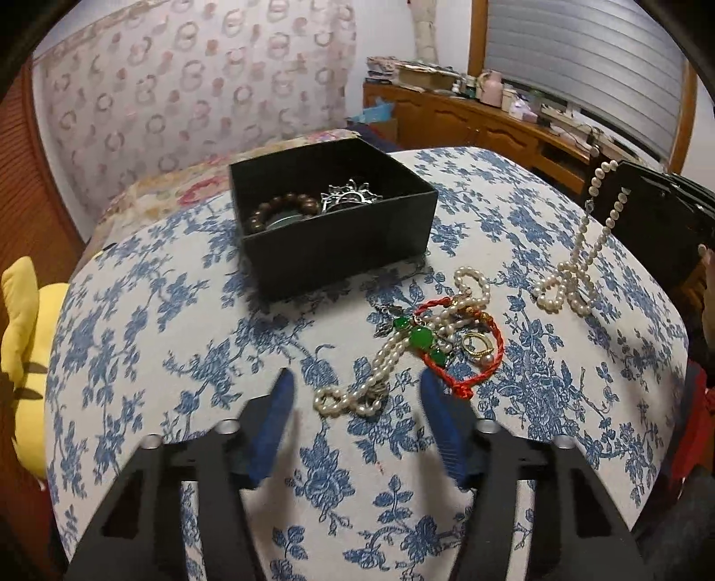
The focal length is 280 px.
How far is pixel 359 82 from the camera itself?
5.618ft

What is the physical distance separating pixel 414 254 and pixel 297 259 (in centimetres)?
9.3

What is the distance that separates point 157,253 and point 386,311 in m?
0.23

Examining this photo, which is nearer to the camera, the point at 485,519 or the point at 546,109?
the point at 485,519

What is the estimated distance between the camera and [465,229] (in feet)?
0.78

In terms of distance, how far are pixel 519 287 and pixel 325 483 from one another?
0.635ft

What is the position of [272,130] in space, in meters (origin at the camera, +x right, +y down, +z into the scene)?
(-0.634, -1.308, 1.698)

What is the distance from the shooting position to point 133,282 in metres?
0.19

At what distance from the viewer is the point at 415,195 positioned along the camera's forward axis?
161 millimetres

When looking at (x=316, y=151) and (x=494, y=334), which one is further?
(x=316, y=151)

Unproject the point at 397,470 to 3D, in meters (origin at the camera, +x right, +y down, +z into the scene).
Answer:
(0.020, 0.081, 0.115)

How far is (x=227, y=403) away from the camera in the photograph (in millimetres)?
135

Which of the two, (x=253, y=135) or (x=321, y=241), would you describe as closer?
(x=321, y=241)

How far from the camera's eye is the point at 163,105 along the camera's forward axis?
1.11 meters

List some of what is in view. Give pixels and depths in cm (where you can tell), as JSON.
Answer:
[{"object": "cloth", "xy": [536, 357], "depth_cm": 15.3}, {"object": "brown bead bracelet", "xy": [275, 207]}, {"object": "yellow plush toy", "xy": [25, 340]}, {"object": "black box", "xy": [340, 242], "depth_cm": 16.4}]

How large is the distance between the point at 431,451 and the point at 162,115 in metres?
2.15

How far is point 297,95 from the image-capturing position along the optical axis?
156.6cm

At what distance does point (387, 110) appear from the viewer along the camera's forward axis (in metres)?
1.58
